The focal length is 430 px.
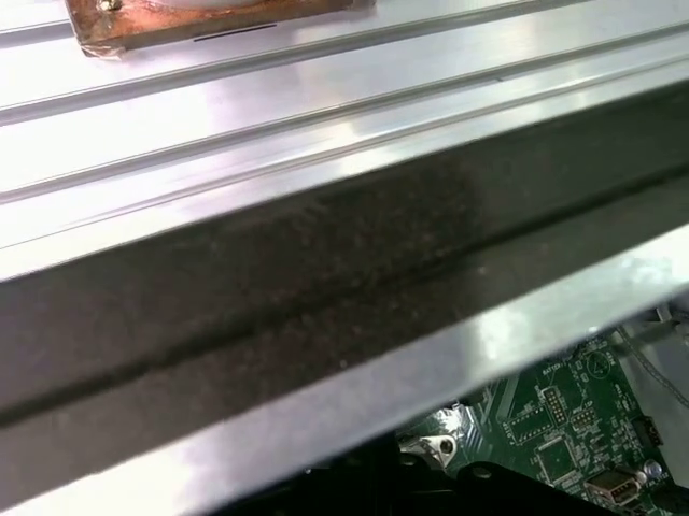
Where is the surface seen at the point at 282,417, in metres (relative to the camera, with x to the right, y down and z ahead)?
(-0.004, 0.011, 0.029)

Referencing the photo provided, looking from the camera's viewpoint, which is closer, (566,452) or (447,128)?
(566,452)

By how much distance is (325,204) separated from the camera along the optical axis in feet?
0.102

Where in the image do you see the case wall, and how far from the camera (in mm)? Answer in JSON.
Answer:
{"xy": [324, 280], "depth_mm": 30}

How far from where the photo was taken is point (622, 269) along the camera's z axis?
0.118 feet

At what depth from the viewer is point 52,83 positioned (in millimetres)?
198

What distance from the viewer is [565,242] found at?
36 mm

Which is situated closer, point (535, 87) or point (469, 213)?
point (469, 213)

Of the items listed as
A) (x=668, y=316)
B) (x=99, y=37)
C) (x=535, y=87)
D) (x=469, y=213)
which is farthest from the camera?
(x=535, y=87)

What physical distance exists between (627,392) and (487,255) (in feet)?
0.702

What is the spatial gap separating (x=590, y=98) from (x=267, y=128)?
19.0 centimetres

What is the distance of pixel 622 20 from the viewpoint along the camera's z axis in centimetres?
26.4

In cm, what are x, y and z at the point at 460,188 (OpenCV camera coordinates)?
(0.9, -0.6, 3.3)

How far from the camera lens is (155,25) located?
205 millimetres

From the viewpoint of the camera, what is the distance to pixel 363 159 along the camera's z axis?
0.720 ft

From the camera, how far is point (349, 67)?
0.228 metres

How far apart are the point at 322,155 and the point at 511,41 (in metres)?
0.137

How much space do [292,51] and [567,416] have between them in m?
0.225
